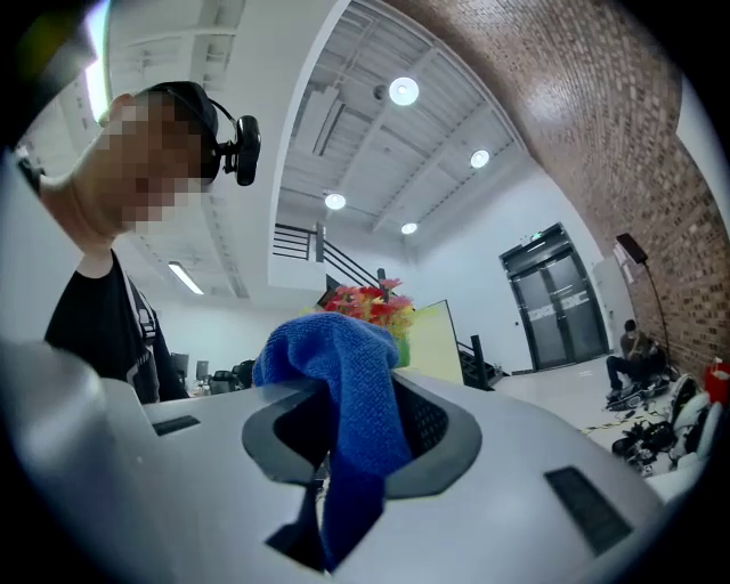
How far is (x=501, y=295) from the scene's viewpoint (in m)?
3.949

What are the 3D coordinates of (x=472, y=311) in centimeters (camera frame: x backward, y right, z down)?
(-459.5, 318.0, 71.7)

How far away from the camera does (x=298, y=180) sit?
14.108ft

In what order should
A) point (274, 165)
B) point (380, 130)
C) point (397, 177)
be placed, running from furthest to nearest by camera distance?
1. point (397, 177)
2. point (380, 130)
3. point (274, 165)

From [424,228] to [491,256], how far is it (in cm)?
279.3

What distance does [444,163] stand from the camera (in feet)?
13.632

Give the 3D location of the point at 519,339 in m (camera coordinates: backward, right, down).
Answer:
(-3.404, 3.905, 1.308)

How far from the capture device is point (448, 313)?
204.2 cm

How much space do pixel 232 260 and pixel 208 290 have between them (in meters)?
1.621

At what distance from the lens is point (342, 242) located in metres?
5.554

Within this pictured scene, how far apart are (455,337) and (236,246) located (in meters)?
2.822

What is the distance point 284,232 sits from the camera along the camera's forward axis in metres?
3.552

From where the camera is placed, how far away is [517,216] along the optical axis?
3.573m

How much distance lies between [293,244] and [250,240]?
1.928 m

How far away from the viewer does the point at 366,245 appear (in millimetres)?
6012

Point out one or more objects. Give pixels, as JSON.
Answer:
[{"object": "cloth", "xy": [342, 399]}, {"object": "flowers", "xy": [365, 302]}]

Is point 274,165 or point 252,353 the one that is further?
point 252,353

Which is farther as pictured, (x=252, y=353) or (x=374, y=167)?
(x=374, y=167)
